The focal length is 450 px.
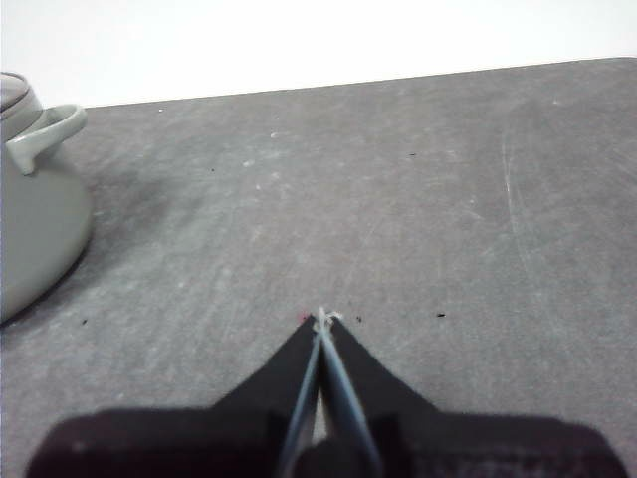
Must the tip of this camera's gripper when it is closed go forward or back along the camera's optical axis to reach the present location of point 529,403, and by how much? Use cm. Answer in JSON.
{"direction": "forward", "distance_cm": 9.5}

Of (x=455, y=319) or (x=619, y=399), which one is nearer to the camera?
(x=619, y=399)

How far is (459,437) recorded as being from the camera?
0.178ft

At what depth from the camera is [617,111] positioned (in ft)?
1.669

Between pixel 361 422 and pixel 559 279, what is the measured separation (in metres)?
0.268

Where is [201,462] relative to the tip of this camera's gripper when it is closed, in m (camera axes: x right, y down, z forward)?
(-0.014, 0.000, -0.082)

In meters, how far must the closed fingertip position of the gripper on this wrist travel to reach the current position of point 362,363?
0.037

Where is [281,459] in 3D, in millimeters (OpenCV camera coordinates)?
(-7, 35, 70)

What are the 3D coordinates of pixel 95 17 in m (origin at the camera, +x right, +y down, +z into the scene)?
(-0.343, -0.327, 0.667)

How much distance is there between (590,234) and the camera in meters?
0.335

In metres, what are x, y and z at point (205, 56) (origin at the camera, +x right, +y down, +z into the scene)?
(-0.186, -0.279, 0.693)

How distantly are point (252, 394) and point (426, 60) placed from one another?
2.250 ft

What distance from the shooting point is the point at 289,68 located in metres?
0.696

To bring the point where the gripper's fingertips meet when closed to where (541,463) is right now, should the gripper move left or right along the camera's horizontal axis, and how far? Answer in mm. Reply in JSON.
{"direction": "right", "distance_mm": 26}

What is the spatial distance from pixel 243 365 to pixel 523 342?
165mm

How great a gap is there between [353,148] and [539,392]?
0.338 meters

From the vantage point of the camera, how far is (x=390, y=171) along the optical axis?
452mm

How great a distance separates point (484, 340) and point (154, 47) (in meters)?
0.655

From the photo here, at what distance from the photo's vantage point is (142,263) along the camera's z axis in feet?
1.207

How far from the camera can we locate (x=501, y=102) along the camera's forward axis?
0.572m

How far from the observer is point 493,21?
643 millimetres

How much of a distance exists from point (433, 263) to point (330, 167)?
0.190 meters

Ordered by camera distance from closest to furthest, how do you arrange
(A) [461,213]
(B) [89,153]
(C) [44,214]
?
(C) [44,214], (A) [461,213], (B) [89,153]

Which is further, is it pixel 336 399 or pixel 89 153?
pixel 89 153

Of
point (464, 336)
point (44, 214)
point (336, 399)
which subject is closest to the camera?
point (336, 399)

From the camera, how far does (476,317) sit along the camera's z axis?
0.920 feet

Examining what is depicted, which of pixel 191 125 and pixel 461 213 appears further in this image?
pixel 191 125
